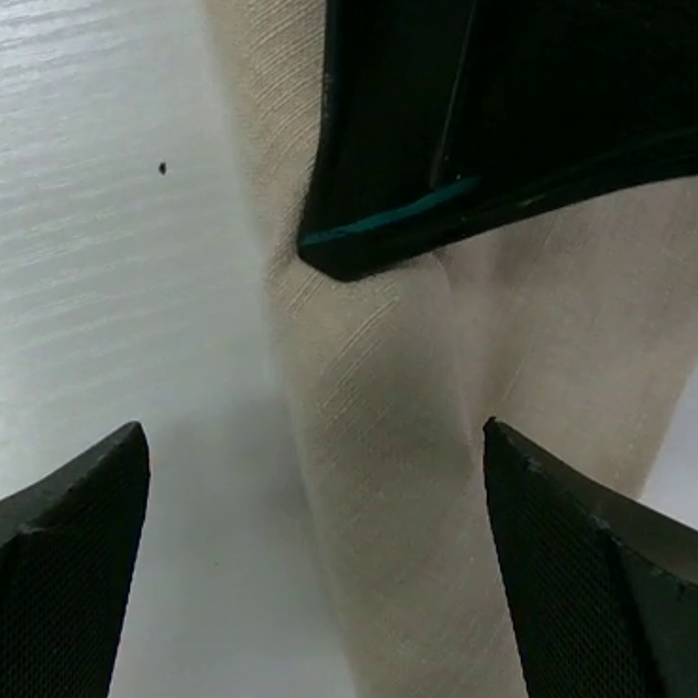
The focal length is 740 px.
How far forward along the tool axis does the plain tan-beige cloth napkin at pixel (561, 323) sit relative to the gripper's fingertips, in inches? Roughly 1.9in.
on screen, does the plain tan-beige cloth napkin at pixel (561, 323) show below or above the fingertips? Above.
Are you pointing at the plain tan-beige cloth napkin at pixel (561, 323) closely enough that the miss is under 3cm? No.
